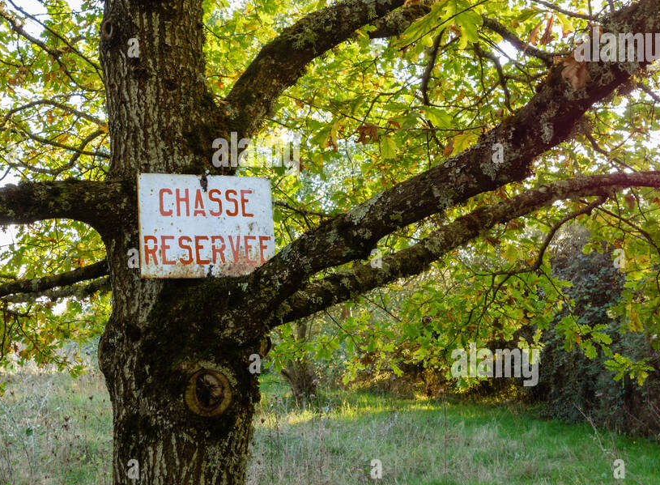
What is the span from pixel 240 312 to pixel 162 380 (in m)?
0.40

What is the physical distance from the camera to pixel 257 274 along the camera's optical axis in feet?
7.90

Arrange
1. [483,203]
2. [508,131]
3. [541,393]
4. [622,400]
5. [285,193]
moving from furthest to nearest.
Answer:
[541,393]
[622,400]
[285,193]
[483,203]
[508,131]

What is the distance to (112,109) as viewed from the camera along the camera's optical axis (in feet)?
8.94

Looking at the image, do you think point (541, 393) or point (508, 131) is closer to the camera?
point (508, 131)

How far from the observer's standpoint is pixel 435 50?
344 centimetres

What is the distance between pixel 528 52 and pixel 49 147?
14.4ft

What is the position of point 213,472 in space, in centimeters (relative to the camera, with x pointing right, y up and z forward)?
(-45, -87, 236)

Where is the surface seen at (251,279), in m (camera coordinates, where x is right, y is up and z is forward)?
(-0.32, -0.15, 2.42)

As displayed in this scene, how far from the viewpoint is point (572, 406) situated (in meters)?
11.4

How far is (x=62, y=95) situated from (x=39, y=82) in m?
0.29

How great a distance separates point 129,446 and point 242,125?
150 centimetres

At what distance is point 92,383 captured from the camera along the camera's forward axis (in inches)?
457

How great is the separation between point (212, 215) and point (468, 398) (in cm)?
1178

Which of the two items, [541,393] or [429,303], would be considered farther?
[541,393]

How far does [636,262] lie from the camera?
4.40 m

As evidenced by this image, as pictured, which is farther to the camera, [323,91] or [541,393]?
[541,393]

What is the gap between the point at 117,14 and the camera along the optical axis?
2.73 metres

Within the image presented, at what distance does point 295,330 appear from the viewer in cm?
1329

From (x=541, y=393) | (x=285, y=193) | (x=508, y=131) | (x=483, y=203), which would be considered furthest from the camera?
(x=541, y=393)

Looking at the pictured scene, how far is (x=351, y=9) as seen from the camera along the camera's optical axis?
3.15m

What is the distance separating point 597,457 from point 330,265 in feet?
26.3

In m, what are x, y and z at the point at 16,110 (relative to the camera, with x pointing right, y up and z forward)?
(-2.49, 1.04, 4.51)
